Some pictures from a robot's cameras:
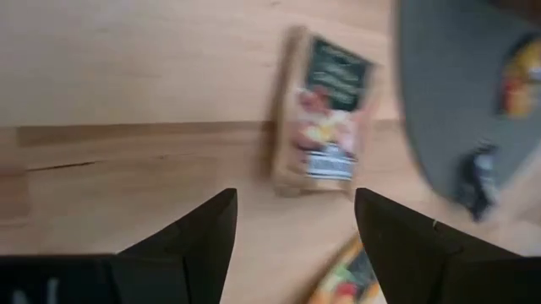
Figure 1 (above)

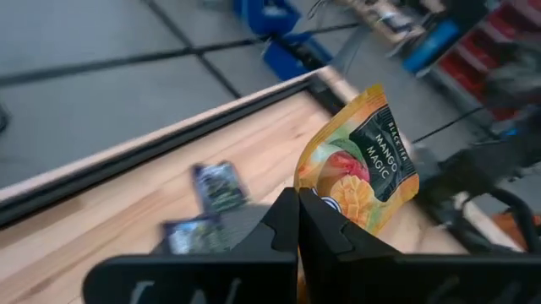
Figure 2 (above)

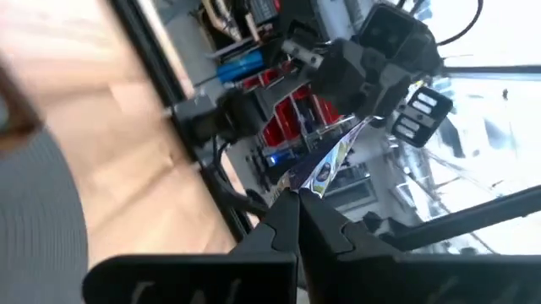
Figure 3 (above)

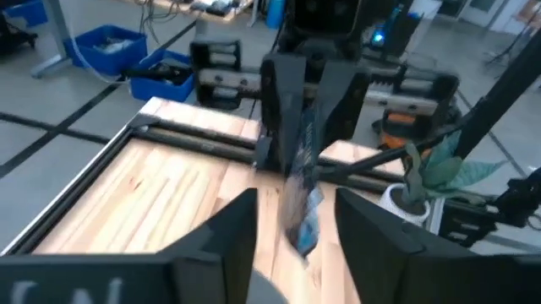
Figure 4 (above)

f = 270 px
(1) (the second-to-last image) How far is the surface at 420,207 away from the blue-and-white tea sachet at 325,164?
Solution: Roughly 200.9 inches.
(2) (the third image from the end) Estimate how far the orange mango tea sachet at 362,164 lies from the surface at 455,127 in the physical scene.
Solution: The distance is about 156.2 inches.
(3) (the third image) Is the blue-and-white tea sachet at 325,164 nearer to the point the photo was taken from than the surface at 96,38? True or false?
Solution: True.
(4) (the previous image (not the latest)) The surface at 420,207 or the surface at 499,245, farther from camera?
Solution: Farther: the surface at 420,207
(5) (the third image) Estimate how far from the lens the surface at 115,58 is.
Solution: 15.9 inches or so.
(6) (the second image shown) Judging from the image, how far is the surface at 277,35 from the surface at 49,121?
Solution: Around 64.2 inches.
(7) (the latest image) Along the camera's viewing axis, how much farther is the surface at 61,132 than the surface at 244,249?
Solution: By about 67.0 inches.
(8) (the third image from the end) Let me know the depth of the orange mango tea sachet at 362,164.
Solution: Around 5.0 inches.
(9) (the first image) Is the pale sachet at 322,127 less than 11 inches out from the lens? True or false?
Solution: True.
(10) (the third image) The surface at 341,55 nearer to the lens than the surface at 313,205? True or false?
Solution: False.
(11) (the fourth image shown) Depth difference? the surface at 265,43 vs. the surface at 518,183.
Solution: Estimated 113.6 inches.
